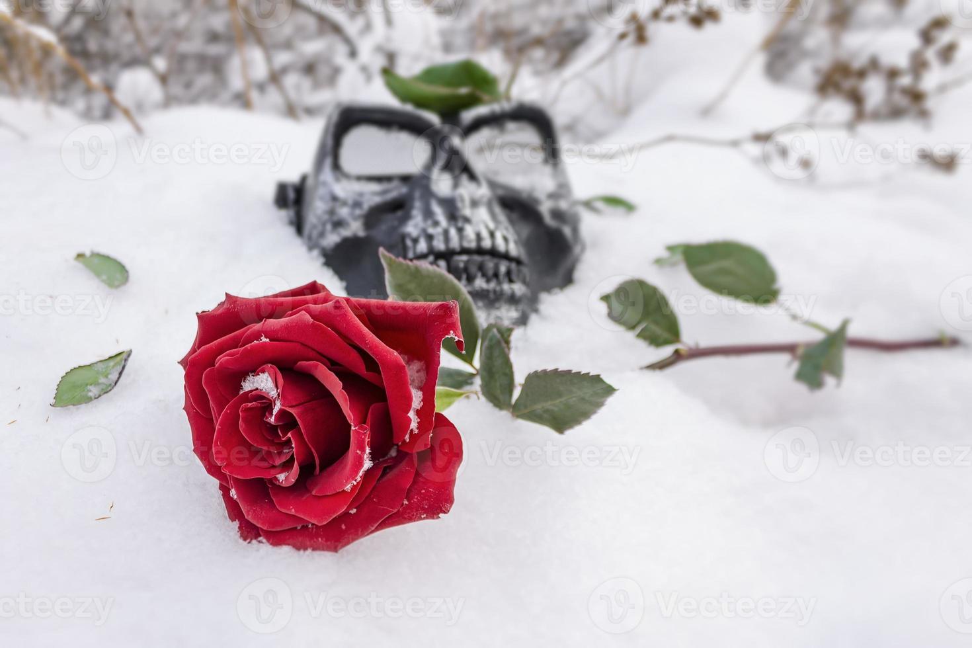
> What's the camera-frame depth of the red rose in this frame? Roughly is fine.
10 in
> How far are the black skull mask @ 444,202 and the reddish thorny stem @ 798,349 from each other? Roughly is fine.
8 in
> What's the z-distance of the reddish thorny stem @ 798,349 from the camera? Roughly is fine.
16 in
